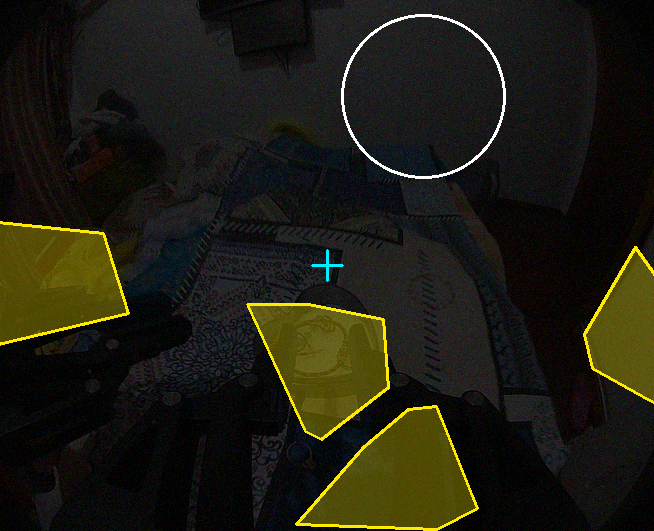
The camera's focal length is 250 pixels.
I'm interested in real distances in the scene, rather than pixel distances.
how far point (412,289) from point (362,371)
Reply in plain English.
The Euclidean distance from point (412,289) to point (362,371) measures 186 mm.
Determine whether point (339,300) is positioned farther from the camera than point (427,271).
No.
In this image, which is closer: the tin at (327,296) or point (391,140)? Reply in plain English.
In the depth comparison of the tin at (327,296) and point (391,140), the closer one is the tin at (327,296).
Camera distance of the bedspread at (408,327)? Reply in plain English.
The bedspread at (408,327) appears at a camera distance of 221 mm.
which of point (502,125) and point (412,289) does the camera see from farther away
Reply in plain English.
When point (502,125) and point (412,289) are compared by camera distance, the farther is point (502,125).
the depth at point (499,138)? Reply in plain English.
The estimated depth of point (499,138) from the camera is 1063 mm.
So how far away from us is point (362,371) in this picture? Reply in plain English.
Measured from the camera, point (362,371) is 88 mm away.
